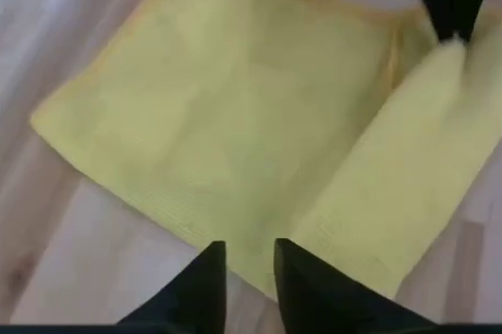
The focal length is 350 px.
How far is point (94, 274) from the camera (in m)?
0.170
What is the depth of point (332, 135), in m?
0.169
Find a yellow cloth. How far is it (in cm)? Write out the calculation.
Position in the image: (276, 115)
Edges: (34, 128), (485, 159)
Span in the image = sqrt((485 - 34)^2 + (159 - 128)^2) = 452 px
Real span ≈ 22.9 cm
Distance = focal length * real span / span in the image = 350 * 22.9 / 452 = 17.7 cm
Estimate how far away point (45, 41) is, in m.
0.235
